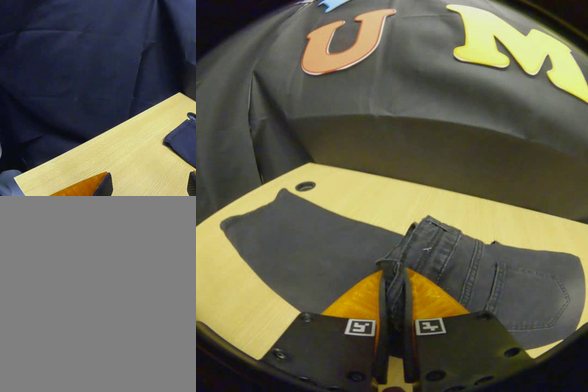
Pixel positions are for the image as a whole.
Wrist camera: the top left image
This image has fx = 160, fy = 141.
Operator: What's the camera depth reading for point (113, 57), in cm? Use a full sentence.
Robot: The camera's distance to point (113, 57) comes out to 69.4 cm.
Operator: Which is nearer in depth, point (106, 156) or point (114, 18)? Use a full sentence.
Robot: Comparing point (106, 156) with point (114, 18), the nearer to the camera is point (106, 156).
Operator: What's the range from the camera to point (162, 129), in cm? Use a full sentence.
Robot: Point (162, 129) has a depth from the camera of 44.0 cm.
Operator: Tell me the distance from the viewpoint to point (99, 16). (in cm) Use a full sentence.
Robot: Point (99, 16) lies at roughly 59.1 cm from the camera.
